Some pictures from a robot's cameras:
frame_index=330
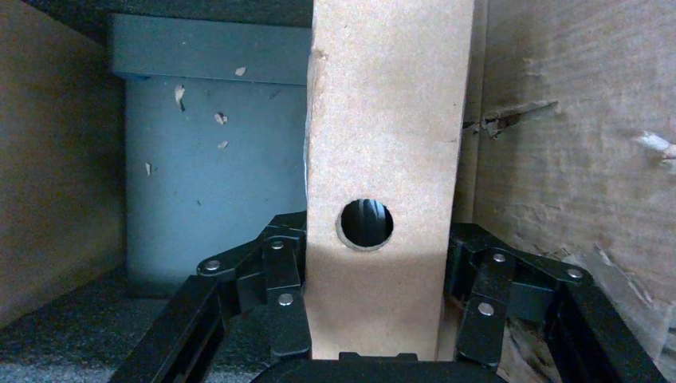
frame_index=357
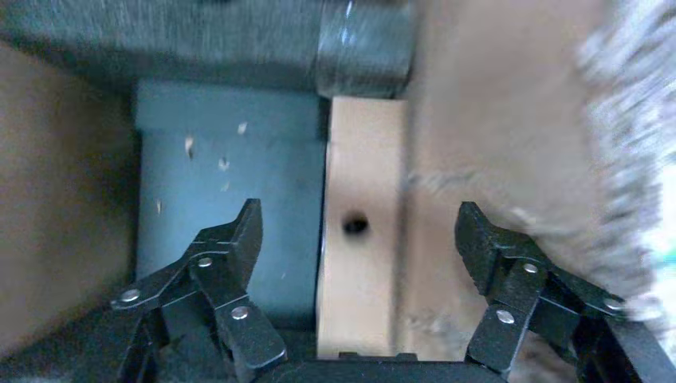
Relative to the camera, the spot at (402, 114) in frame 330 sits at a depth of 11.9 cm.
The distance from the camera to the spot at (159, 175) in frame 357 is 30.5 cm.
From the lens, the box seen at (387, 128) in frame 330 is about 11.9 cm away.
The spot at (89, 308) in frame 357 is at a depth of 29.6 cm.
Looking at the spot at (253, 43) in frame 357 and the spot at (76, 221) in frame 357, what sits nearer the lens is the spot at (253, 43) in frame 357.
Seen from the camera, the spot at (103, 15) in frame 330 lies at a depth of 23.7 cm.
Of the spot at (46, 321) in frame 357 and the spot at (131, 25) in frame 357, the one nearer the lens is the spot at (131, 25) in frame 357.
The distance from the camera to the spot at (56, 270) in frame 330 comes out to 24.7 cm.
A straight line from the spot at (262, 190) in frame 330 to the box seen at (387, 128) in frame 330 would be 17.1 cm long.
